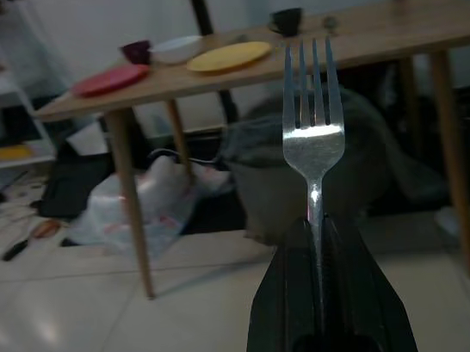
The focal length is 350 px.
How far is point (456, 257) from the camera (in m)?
1.00
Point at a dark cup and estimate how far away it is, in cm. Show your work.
Location: (287, 21)
Opposite edges: (270, 22), (300, 22)
Size in pixels = 300 - 270 = 30 px
True size ~ 8.2 cm
Distance = focal length * true size / size in pixels = 350 * 8.2 / 30 = 95.7 cm
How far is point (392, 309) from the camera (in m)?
0.07
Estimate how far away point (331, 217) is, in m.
0.10
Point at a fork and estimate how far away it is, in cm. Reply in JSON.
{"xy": [313, 124], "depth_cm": 12.5}
